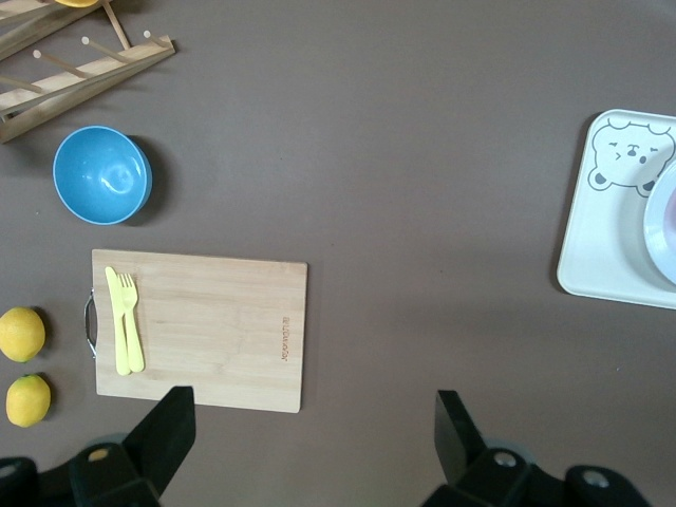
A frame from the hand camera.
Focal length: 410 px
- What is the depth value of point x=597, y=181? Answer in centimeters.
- ~58.8 cm
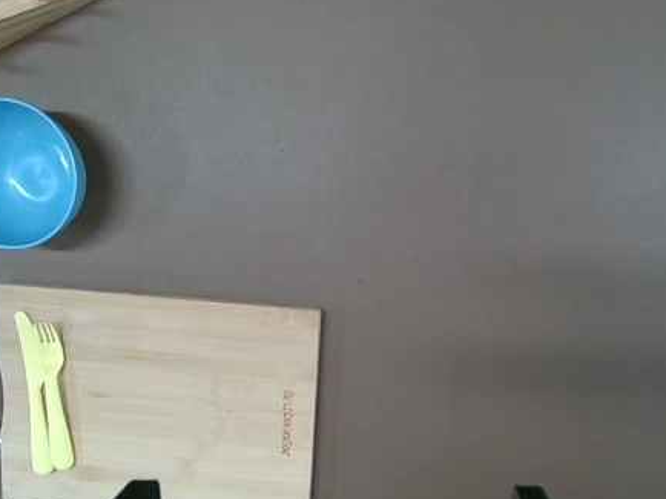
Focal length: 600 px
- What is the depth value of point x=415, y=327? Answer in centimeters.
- ~58.8 cm
